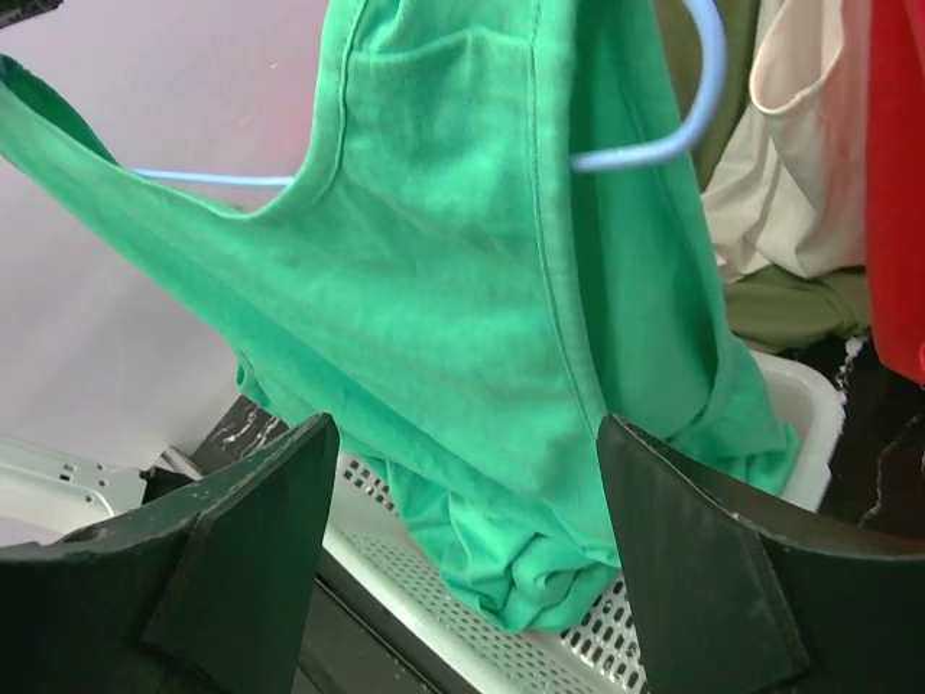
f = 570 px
Question: Judging by the picture, is the gripper right of the green fabric at (778, 310) or left of it?
Answer: Left.

Question: Direction in the image for moving the cream garment at (795, 162) to the red garment at (891, 331)? Answer up or down.
Answer: Down.

Question: Which direction must the cream garment at (795, 162) be moved, horizontally, to be centred in the photograph?
Answer: Left.

Question: In the frame, is the red garment at (891, 331) right or left of the jaws?
Answer: Right.

Question: Should the green fabric at (778, 310) go down or up in the frame in order to reach the cream garment at (795, 162)?
Answer: Up.

